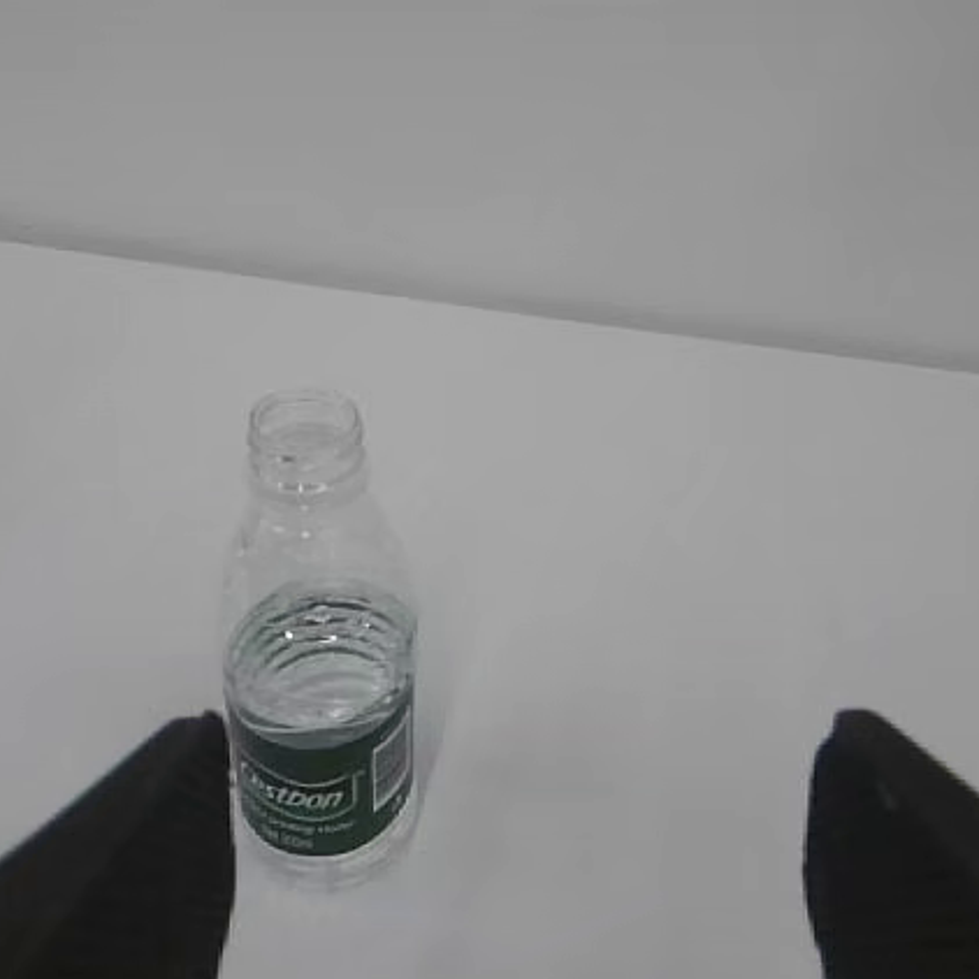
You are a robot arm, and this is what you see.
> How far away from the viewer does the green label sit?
34.6 cm
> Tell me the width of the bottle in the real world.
5.3 cm
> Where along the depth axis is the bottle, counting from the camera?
31.8 cm
